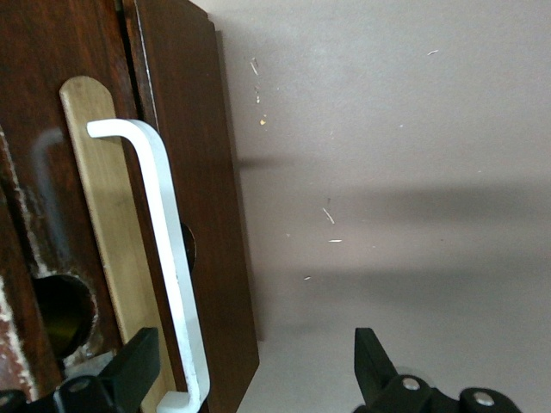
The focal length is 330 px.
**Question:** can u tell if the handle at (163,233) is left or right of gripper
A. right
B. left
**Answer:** B. left

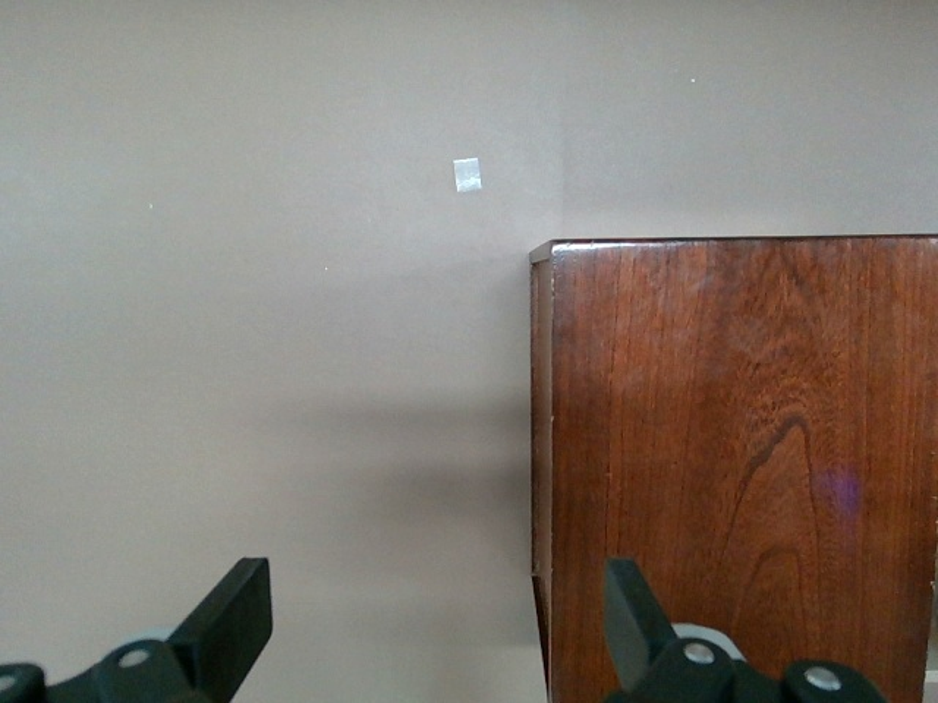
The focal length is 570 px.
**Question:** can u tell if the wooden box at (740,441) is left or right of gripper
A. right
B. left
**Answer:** A. right

